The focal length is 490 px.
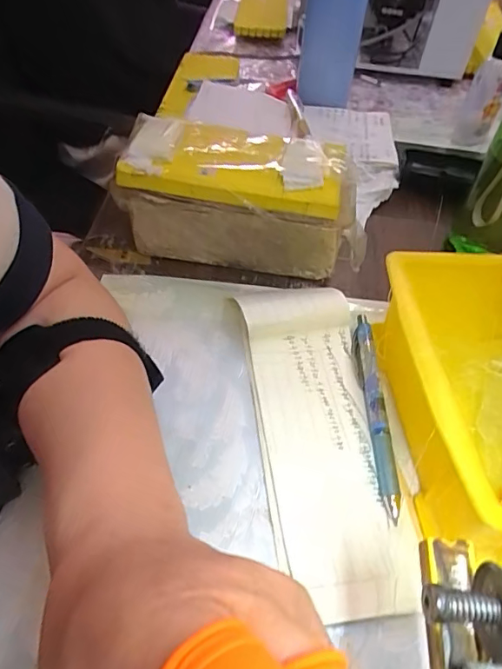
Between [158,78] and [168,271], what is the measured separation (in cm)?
53.7

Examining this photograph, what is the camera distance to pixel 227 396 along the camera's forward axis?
320 millimetres

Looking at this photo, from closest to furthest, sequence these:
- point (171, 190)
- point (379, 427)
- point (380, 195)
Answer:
point (379, 427), point (171, 190), point (380, 195)

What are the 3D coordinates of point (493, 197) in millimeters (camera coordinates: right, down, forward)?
(179, -101, 363)

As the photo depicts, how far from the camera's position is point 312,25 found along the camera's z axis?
0.589 metres

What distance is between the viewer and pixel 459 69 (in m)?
0.683

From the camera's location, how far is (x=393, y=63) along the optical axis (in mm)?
702

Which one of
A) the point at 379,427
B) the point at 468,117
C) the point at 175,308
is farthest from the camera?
the point at 468,117

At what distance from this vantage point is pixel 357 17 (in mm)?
562

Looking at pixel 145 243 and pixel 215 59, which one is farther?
pixel 215 59

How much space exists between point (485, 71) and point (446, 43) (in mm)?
123

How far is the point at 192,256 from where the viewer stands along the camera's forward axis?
40.0 centimetres

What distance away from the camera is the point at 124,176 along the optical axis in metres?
0.340

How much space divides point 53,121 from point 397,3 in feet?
1.872

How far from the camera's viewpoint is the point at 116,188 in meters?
0.347

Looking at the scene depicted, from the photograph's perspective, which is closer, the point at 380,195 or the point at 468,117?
the point at 380,195

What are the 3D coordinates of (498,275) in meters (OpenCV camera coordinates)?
(0.162, -0.038, 0.321)

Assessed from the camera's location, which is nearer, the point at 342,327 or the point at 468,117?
the point at 342,327

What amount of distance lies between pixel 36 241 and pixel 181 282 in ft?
0.479

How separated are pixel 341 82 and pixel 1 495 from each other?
2.118 feet

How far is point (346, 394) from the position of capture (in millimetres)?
327

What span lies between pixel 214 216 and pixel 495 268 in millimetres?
198

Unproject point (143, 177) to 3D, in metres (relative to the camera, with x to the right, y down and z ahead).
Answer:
(-0.074, -0.108, 0.337)
